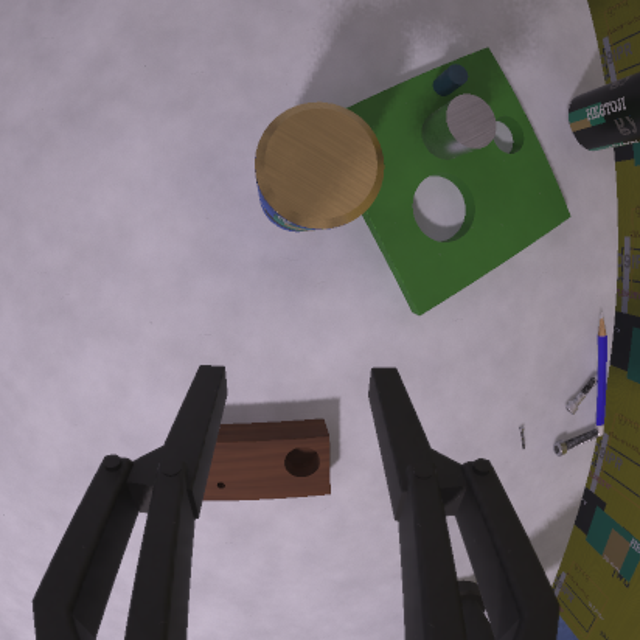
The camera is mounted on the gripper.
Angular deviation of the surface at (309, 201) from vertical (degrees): 90
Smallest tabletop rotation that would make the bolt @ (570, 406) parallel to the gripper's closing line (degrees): 45
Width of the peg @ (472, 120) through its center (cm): 3.6
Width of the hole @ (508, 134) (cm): 3.0
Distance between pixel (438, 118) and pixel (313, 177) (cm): 13.7
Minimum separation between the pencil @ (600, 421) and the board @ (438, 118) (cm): 10.1
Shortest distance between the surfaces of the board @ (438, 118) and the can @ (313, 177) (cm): 0.7
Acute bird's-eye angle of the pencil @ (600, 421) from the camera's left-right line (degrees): 79
